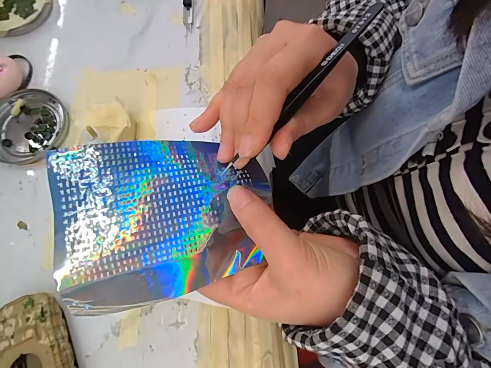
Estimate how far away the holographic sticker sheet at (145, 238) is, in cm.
17.1
